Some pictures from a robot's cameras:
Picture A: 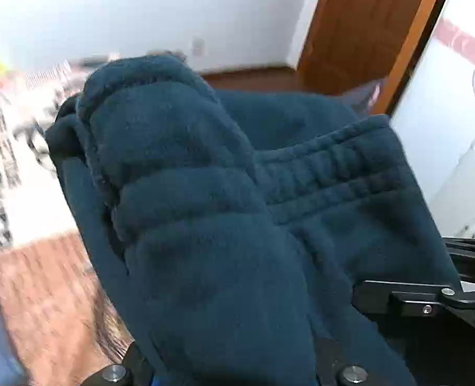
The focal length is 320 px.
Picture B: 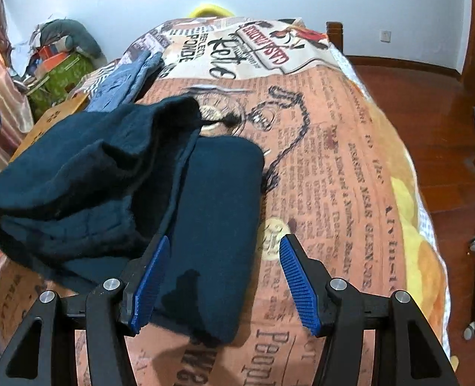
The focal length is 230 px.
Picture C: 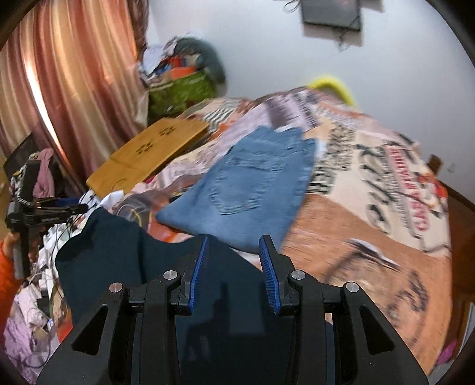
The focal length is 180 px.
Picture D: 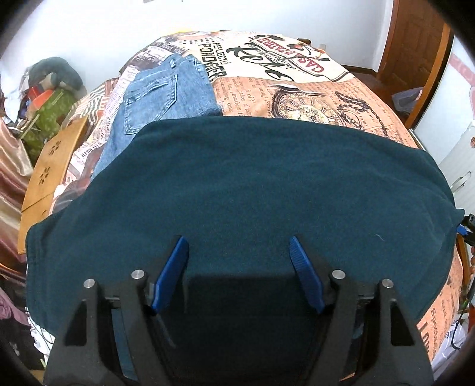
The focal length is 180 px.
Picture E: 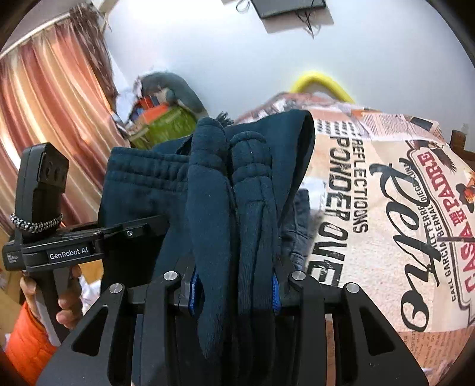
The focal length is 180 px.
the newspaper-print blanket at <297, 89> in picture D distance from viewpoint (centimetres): 27.3
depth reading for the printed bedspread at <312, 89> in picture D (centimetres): 30.1
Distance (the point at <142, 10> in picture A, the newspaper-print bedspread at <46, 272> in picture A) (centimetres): 144.7
